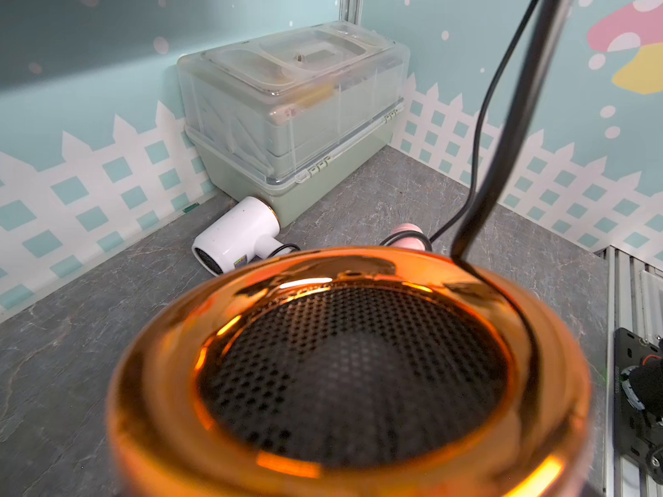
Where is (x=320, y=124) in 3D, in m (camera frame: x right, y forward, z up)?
(-0.015, 0.432, 0.182)

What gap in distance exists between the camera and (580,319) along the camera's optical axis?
0.45 meters

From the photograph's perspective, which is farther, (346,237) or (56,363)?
(346,237)

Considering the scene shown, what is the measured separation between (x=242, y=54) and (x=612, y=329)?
0.73 metres

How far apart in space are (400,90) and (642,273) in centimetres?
62.1

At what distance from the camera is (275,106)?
1.184ft

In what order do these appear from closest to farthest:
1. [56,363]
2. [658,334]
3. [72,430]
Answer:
[72,430], [56,363], [658,334]

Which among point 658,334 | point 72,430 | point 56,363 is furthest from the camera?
point 658,334

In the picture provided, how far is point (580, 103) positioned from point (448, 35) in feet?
0.92

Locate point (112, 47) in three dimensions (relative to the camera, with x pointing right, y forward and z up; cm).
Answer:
(-27.1, 37.0, 23.7)

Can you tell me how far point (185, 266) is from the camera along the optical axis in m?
0.45

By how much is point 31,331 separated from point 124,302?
0.10m

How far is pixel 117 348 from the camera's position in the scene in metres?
0.38

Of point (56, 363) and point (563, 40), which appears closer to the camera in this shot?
point (56, 363)

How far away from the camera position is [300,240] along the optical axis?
0.50 metres

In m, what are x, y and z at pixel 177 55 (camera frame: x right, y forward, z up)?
(-0.224, 0.428, 0.268)

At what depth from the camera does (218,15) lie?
0.44 m

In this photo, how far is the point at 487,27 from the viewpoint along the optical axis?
489mm

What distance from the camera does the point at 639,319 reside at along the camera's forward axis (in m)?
0.45

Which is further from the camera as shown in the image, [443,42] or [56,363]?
[443,42]

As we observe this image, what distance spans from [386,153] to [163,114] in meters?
0.47

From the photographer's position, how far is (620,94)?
1.384 feet

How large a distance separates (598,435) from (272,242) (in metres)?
0.52
